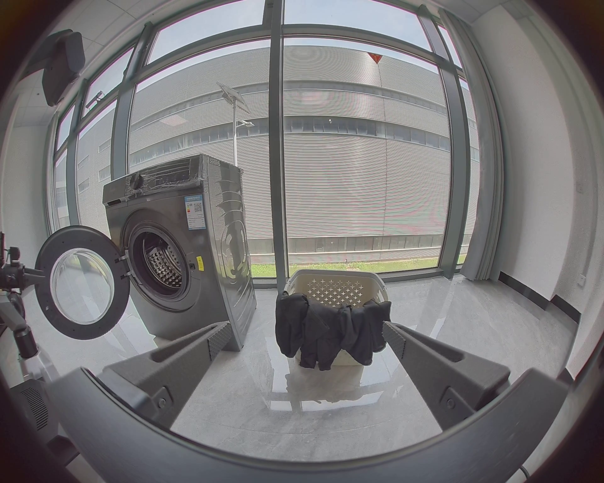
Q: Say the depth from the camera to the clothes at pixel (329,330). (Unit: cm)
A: approximately 46.7 centimeters
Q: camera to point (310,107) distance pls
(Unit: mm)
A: approximately 902 millimeters
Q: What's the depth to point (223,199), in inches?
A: approximately 22.9 inches
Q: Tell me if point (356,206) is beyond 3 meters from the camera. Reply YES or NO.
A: NO
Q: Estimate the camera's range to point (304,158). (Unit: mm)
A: approximately 1023 millimeters
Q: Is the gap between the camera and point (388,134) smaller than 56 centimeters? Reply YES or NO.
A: NO
